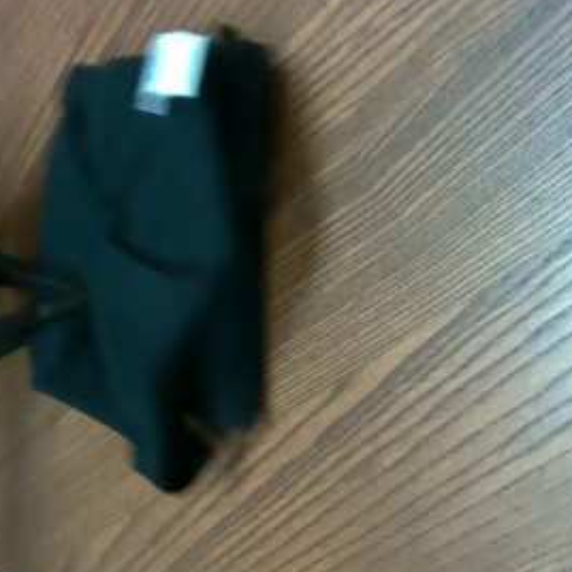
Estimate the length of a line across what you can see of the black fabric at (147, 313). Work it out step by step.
True span: about 19.2 cm
Edges: (143, 474), (152, 113)
Span in the image = sqrt((152 - 143)^2 + (474 - 113)^2) = 361 px
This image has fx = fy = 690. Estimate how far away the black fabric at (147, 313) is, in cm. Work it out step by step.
Distance = focal length * true span / span in the image = 690 * 19.2 / 361 = 36.7 cm
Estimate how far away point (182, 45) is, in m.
0.327
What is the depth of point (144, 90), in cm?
34.0
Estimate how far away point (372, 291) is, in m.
0.333
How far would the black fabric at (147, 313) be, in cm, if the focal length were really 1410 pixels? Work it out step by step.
Distance = focal length * true span / span in the image = 1410 * 19.2 / 361 = 75.0 cm
